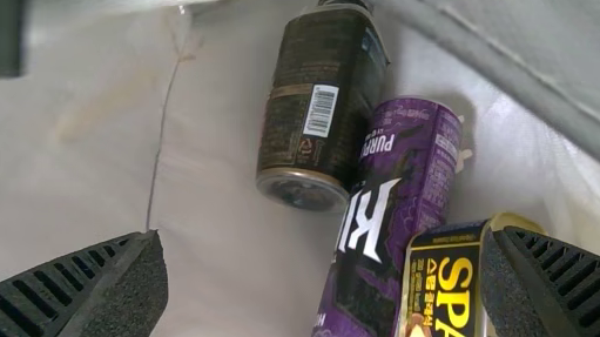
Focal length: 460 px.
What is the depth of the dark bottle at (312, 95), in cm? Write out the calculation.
True size: about 6.7 cm
Endpoints: (273, 84), (371, 112)
Size in pixels = sqrt((371 - 273)^2 + (112 - 84)^2) = 102 px
Depth = focal length * true size / size in pixels = 460 * 6.7 / 102 = 30.2 cm
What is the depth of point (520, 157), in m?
0.291
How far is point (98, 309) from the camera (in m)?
0.083
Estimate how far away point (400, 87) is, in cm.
32.3
